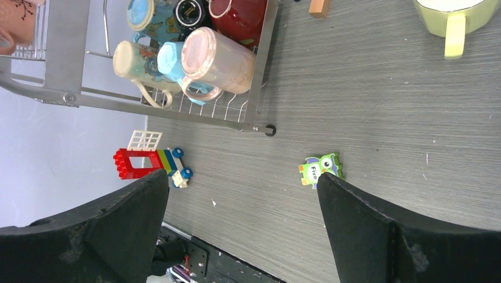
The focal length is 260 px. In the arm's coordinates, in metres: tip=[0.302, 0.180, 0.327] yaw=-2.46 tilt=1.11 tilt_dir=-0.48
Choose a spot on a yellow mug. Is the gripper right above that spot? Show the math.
Yellow mug: at (453, 17)
Where the gripper would land: (371, 170)
Error right in the picture ≈ 0.109 m
Error up in the picture ≈ 0.156 m
Picture right, in the arm's axes = (cos(yaw), sin(yaw)) = (cos(-2.46), sin(-2.46)) = (-0.777, -0.630)
Picture up, in the arm's axes = (-sin(yaw), cos(yaw)) = (0.630, -0.777)
Move = error right × picture right + error up × picture up = 0.109 × (-0.777, -0.630) + 0.156 × (0.630, -0.777) = (0.014, -0.190) m
Goal = tip + move = (0.302, 0.180) + (0.014, -0.190) = (0.316, -0.010) m
Distance to move = √(0.014² + (-0.190)²) = 0.191 m
Lined up (within 0.02 m)? 0.191 ≥ 0.02, so no
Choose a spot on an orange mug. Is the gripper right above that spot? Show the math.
Orange mug: at (15, 25)
Where the gripper would land: (371, 170)
Error right in the picture ≈ -0.356 m
Error up in the picture ≈ 0.200 m
Picture right, in the arm's axes = (cos(yaw), sin(yaw)) = (cos(-2.46), sin(-2.46)) = (-0.777, -0.630)
Picture up, in the arm's axes = (-sin(yaw), cos(yaw)) = (0.630, -0.777)
Move = error right × picture right + error up × picture up = -0.356 × (-0.777, -0.630) + 0.200 × (0.630, -0.777) = (0.403, 0.069) m
Goal = tip + move = (0.302, 0.180) + (0.403, 0.069) = (0.705, 0.249) m
Distance to move = √(0.403² + 0.069²) = 0.409 m
Lined up (within 0.02 m)? 0.409 ≥ 0.02, so no
